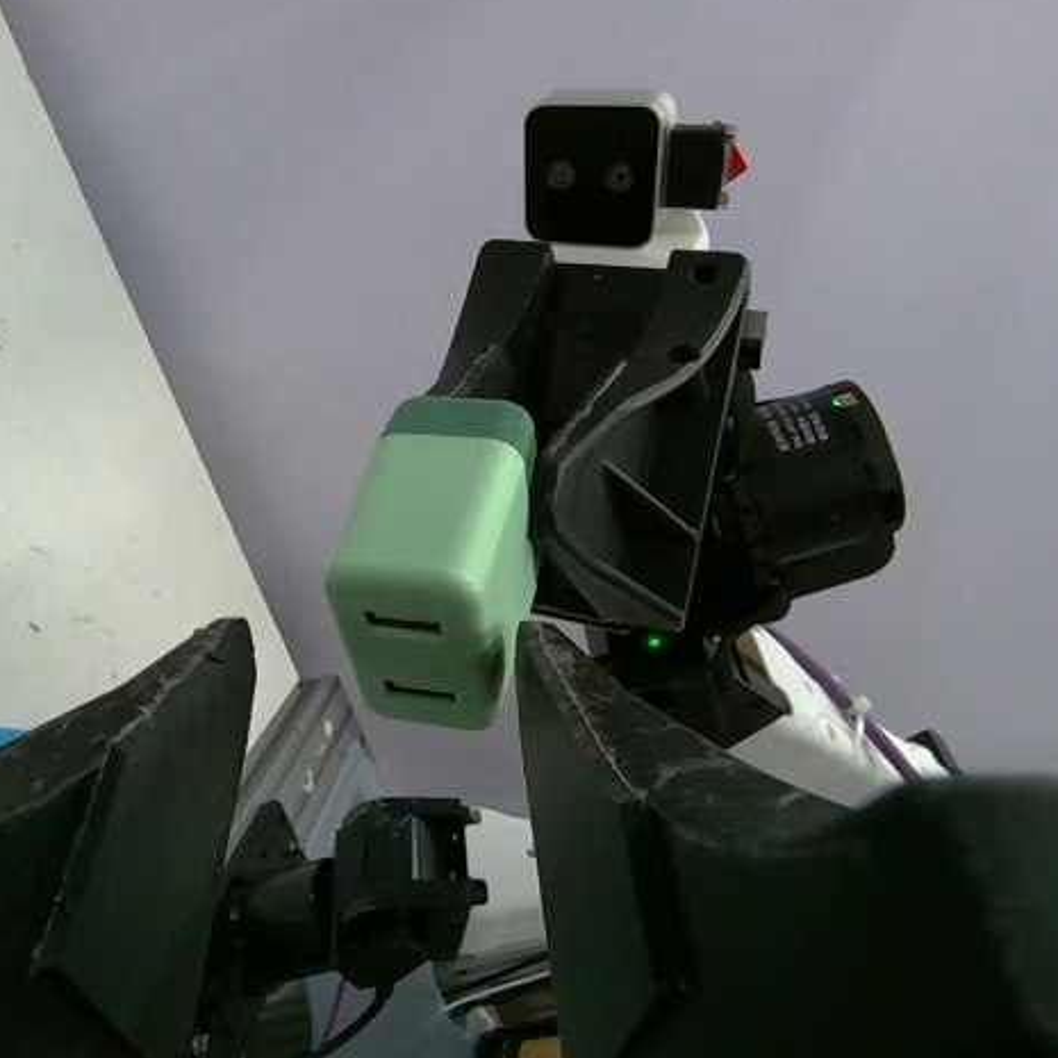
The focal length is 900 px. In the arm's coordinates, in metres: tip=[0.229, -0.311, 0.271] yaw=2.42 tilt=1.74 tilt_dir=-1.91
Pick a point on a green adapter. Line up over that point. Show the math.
Green adapter: at (433, 569)
Where the gripper would land: (380, 638)
Error right in the picture ≈ -0.014 m, ignoring height (the point only appears right of the landing spot because of the viewpoint)
Error up in the picture ≈ -0.010 m, ignoring height (the point only appears above the landing spot because of the viewpoint)
Picture right, in the arm's axes = (cos(yaw), sin(yaw)) = (cos(2.42), sin(2.42)) = (-0.751, 0.661)
Picture up, in the arm's axes = (-sin(yaw), cos(yaw)) = (-0.661, -0.751)
Move = error right * picture right + error up * picture up = -0.014 * (-0.751, 0.661) + (-0.010) * (-0.661, -0.751) = (0.017, -0.002) m
New position = tip + move = (0.229, -0.311) + (0.017, -0.002) = (0.246, -0.313) m
Distance to move = sqrt(0.017^2 + (-0.002)^2) = 0.017 m
Already lined up (within 0.02 m)? 0.017 < 0.02, so yes
